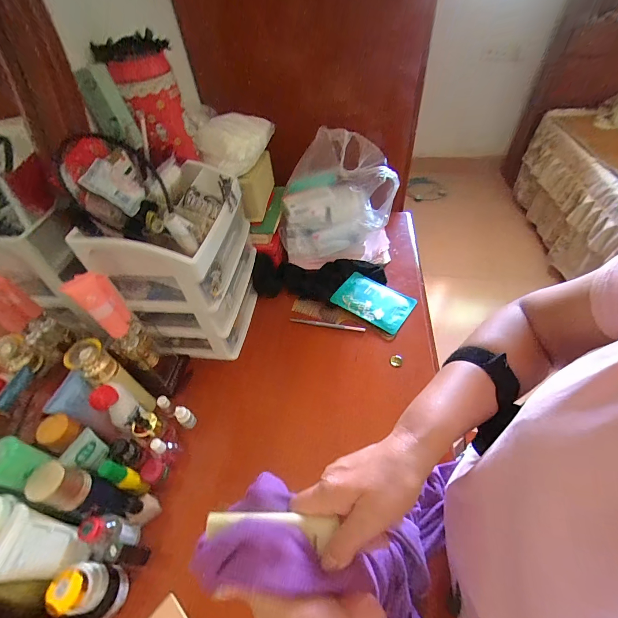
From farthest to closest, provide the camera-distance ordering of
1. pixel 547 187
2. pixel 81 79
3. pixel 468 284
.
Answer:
pixel 468 284 → pixel 547 187 → pixel 81 79

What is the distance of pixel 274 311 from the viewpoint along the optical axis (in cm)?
65.3

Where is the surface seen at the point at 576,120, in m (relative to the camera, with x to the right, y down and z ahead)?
(1.330, -0.937, 1.603)

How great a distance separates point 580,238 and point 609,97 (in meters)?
0.904

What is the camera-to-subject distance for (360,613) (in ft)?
0.767

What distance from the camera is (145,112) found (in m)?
0.512

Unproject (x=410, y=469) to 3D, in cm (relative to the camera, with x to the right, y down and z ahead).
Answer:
(7.9, 12.4, 25.0)

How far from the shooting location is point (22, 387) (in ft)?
1.391

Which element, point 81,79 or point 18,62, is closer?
point 18,62

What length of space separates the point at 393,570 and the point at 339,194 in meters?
0.628

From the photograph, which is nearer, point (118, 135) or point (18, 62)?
point (18, 62)

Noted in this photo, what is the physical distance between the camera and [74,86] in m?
0.406

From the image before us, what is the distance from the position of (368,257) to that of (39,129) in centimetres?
57.8

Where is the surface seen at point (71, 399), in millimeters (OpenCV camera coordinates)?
(-312, 120, 425)

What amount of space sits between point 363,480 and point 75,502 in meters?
0.331

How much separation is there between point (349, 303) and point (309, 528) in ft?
1.397

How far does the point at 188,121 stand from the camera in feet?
1.940

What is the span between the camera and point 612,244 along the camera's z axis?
4.250 feet

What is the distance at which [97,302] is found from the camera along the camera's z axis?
0.400 metres

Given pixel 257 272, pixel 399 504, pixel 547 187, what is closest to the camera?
pixel 399 504

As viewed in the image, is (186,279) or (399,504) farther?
(186,279)

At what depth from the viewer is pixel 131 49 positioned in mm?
488

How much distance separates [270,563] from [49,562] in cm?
26.8
